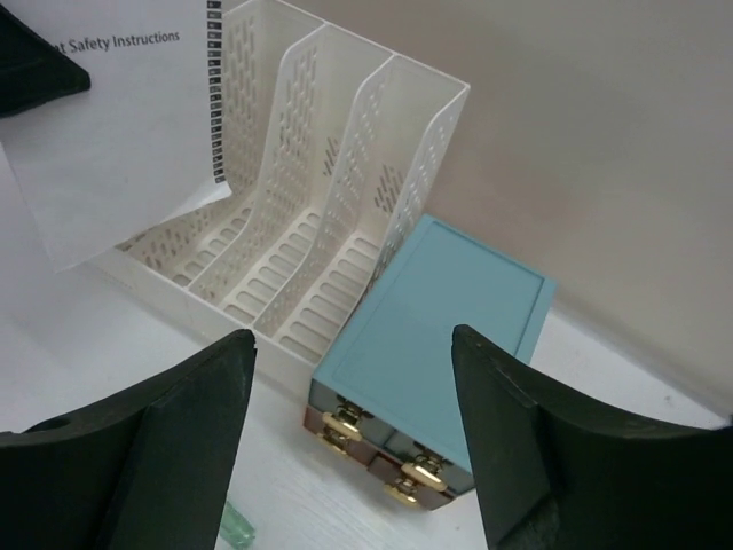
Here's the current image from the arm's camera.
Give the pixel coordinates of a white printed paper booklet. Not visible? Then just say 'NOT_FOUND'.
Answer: (116, 138)
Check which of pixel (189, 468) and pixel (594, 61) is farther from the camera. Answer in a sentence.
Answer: Pixel (594, 61) is deeper.
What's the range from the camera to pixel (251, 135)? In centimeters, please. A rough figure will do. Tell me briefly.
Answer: Looks like 59 cm.
